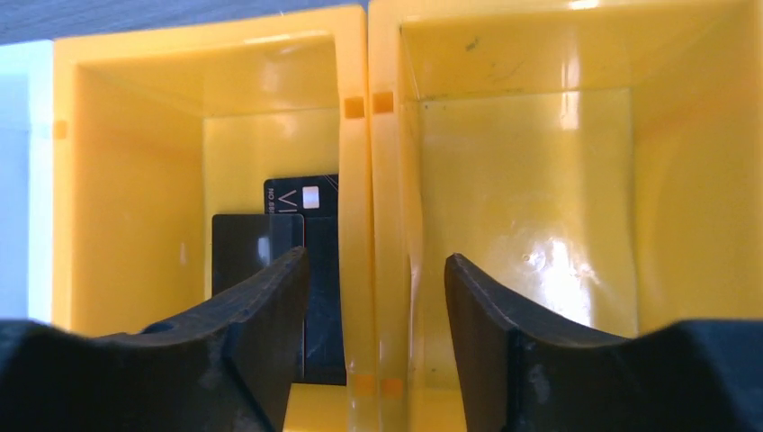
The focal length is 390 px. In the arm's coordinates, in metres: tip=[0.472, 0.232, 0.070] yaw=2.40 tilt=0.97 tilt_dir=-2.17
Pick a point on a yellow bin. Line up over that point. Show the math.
Yellow bin: pixel (568, 143)
Where the gripper would land: (375, 261)
Gap right in the picture ≈ 0.082 m
Gap up in the picture ≈ 0.055 m
Picture right, in the arm's axes = (cos(yaw), sin(yaw)) = (cos(2.40), sin(2.40)) = (-0.737, 0.675)
Picture up, in the arm's axes = (-sin(yaw), cos(yaw)) = (-0.675, -0.737)
Move = gap right × picture right + gap up × picture up = 0.082 × (-0.737, 0.675) + 0.055 × (-0.675, -0.737) = (-0.098, 0.015) m
New position = tip + move = (0.472, 0.232) + (-0.098, 0.015) = (0.374, 0.247) m
Length of the move = √((-0.098)² + 0.015²) = 0.099 m
Lined up before the move (within 0.02 m)? 0.099 ≥ 0.02, so no
